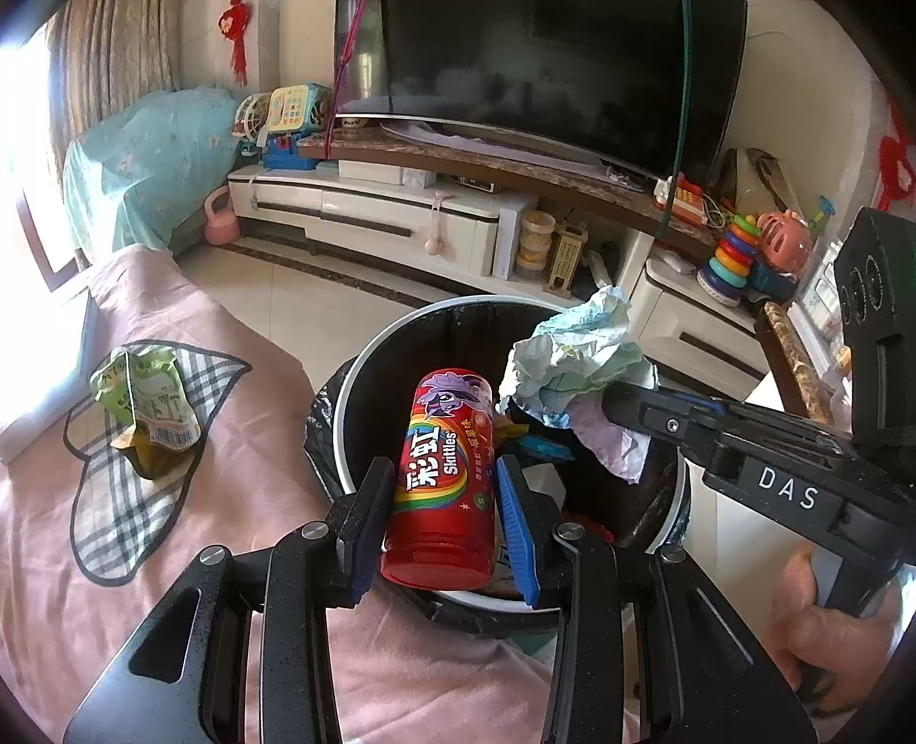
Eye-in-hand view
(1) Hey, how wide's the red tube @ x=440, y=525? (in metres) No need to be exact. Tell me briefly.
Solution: In reality, the red tube @ x=440, y=525 is 0.03 metres wide.
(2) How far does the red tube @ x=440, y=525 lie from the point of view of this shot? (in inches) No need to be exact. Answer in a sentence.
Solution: Looking through the camera, the red tube @ x=440, y=525 is about 4 inches away.
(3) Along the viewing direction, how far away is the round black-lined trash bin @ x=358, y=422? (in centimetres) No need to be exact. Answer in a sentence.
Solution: The range from the camera to the round black-lined trash bin @ x=358, y=422 is 19 centimetres.
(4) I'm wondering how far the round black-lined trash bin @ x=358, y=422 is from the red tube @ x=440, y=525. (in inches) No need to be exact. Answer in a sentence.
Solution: The distance of the red tube @ x=440, y=525 from the round black-lined trash bin @ x=358, y=422 is about 4 inches.
